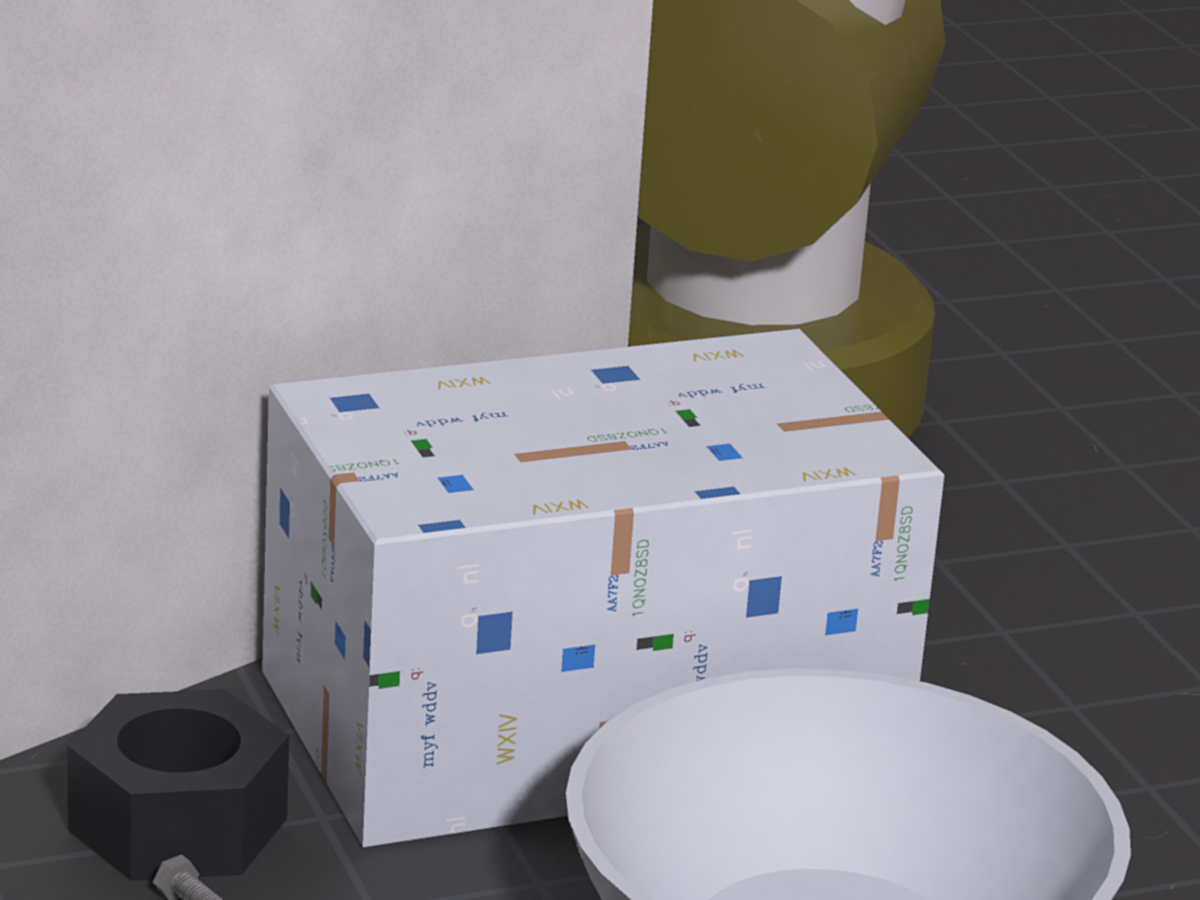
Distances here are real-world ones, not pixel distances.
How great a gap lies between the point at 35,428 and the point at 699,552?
0.445 ft

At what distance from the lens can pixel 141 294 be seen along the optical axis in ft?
2.344

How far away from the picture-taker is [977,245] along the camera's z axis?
3.331 feet

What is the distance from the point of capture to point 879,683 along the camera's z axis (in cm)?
71.5

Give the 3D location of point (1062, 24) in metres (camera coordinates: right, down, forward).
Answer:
(0.157, -0.144, 1.193)

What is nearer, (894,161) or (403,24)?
(403,24)

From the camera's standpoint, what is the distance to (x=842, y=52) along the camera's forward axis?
0.821 meters

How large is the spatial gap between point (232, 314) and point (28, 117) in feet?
0.246

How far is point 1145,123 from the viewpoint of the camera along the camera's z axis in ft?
3.652

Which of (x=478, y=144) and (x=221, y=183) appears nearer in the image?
(x=221, y=183)

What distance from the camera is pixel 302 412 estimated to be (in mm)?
730

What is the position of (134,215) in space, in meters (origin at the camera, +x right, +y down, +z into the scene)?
(-0.093, -0.047, 0.705)

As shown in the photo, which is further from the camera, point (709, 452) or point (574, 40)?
point (574, 40)

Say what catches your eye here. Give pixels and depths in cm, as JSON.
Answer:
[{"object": "nut", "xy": [178, 782], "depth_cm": 69.3}]

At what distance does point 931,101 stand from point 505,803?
0.456m

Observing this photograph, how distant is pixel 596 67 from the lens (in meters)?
0.785

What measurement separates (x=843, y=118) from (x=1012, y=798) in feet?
0.640

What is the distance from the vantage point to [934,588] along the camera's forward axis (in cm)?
82.8
